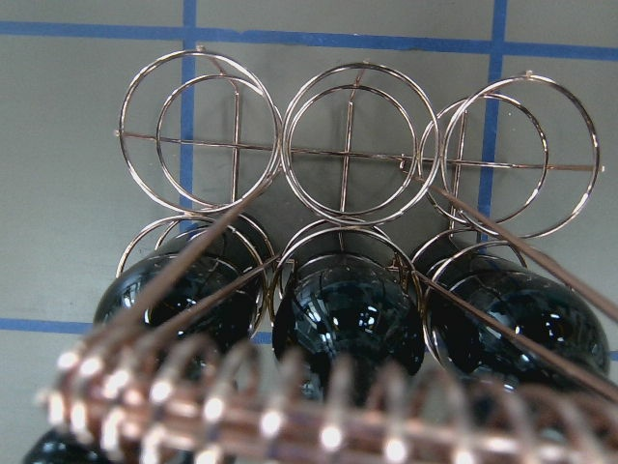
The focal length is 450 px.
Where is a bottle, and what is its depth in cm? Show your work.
Location: (344, 304)
Endpoints: (303, 351), (405, 291)
Span in pixels = √((405 − 303)² + (351 − 291)²) = 118 px
True span ≈ 5.3 cm
Depth = focal length × true span / span in pixels = 450 × 5.3 / 118 = 20.2 cm
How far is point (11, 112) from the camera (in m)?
0.351
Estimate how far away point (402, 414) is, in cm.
14.0
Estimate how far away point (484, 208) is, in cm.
35.4
